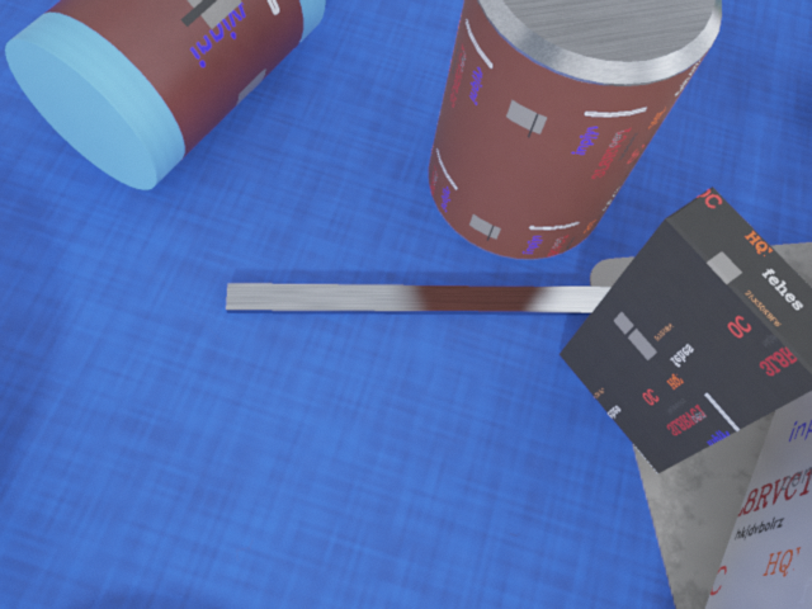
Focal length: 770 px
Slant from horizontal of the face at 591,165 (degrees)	90
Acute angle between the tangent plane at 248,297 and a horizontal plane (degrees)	0
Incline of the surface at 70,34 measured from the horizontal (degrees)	3
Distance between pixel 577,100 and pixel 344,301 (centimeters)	11.4
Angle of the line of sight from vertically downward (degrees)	25
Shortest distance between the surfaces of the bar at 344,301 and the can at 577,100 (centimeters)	1.2
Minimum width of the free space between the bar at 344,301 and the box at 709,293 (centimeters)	0.6
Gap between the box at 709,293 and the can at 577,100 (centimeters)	3.3
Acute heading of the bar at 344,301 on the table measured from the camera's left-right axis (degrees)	2
